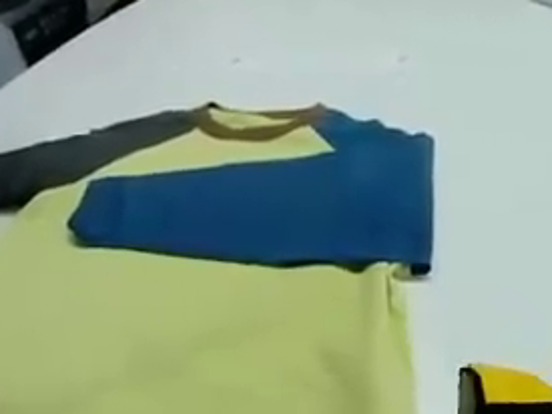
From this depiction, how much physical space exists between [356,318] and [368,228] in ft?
0.237

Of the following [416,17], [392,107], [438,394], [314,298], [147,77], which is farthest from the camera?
[416,17]

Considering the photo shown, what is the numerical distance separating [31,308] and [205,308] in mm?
134

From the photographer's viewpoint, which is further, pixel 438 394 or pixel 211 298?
pixel 211 298

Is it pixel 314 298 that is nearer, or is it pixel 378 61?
pixel 314 298

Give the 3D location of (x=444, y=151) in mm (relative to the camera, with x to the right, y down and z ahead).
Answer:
(153, -46, 358)

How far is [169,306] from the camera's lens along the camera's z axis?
265 millimetres

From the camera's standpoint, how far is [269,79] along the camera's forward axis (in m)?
0.509

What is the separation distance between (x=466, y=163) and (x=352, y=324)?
0.627 feet

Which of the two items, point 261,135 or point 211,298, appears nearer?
point 211,298

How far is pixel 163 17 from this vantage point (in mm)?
844

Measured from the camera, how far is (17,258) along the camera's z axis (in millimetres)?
309

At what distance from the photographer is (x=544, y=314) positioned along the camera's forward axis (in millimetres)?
224

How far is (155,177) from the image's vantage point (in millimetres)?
367

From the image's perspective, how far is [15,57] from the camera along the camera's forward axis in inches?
71.82

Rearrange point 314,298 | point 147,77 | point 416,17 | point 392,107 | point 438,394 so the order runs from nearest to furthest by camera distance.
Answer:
point 438,394, point 314,298, point 392,107, point 147,77, point 416,17

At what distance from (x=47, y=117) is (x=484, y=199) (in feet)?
1.767

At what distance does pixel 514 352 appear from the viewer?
211 mm

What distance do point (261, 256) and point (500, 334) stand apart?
164mm

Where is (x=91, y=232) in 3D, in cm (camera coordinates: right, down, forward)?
(-14.8, 2.2, 31.9)

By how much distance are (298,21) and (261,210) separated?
19.07 inches

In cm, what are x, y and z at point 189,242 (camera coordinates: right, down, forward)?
(-6.2, 2.6, 30.2)

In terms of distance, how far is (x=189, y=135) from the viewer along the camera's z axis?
42.0cm
